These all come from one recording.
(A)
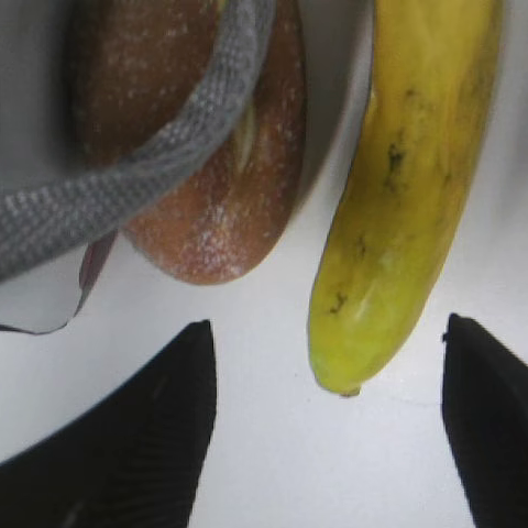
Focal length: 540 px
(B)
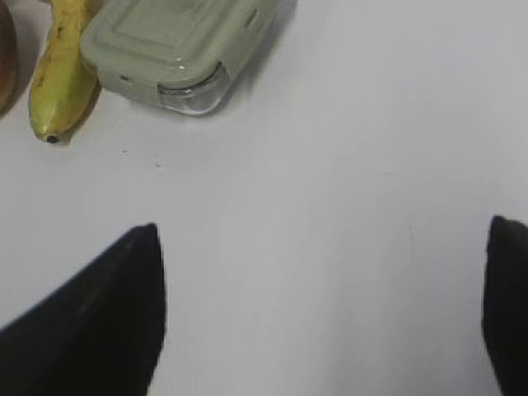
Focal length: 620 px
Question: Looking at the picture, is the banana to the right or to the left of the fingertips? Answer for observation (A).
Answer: right

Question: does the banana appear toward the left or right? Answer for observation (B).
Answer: left

